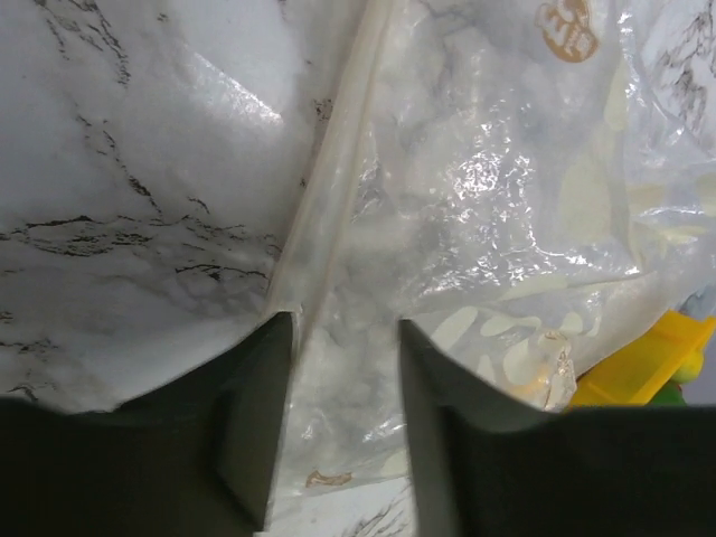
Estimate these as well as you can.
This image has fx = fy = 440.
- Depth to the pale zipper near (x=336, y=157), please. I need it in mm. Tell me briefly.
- Depth: 141 mm.
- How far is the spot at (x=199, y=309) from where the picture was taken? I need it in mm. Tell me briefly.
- About 137 mm from the camera.
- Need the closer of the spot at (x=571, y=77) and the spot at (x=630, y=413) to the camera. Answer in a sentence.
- The nearer one is the spot at (x=630, y=413).
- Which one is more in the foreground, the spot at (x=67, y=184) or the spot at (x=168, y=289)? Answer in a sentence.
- The spot at (x=67, y=184) sits closer.
